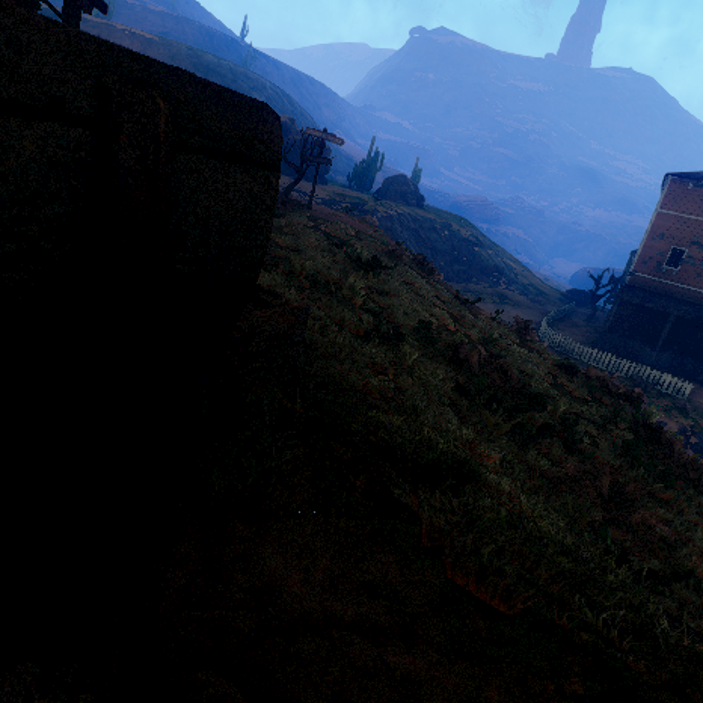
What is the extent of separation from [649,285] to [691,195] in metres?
5.71

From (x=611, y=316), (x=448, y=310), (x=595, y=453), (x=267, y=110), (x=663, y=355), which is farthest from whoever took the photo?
(x=611, y=316)

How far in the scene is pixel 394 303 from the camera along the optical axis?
366 inches

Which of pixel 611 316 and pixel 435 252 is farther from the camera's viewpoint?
pixel 435 252

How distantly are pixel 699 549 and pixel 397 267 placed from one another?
9.26 m

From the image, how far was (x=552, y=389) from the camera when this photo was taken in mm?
9347

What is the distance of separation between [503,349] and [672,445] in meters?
3.50

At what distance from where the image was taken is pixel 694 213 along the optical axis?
29.2m

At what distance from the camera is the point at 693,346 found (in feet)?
100

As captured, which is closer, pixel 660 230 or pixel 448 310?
pixel 448 310

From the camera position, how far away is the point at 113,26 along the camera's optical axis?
55684mm

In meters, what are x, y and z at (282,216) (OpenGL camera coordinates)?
(-2.20, 4.35, -15.17)

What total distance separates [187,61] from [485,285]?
46.3m

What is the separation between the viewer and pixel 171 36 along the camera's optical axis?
2853 inches

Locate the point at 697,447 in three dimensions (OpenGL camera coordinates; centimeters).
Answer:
(1580, -430, -2283)

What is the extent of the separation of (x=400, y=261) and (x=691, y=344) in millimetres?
25216

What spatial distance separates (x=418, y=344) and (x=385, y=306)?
1844 mm

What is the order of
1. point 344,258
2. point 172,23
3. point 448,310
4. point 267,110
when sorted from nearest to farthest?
point 267,110
point 344,258
point 448,310
point 172,23

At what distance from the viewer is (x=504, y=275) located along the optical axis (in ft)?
155

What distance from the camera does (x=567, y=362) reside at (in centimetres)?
1182

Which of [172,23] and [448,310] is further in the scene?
[172,23]

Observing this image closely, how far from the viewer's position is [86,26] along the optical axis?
53.9 m

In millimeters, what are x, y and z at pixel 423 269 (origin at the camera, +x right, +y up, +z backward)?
(2460, 2870, -16568)
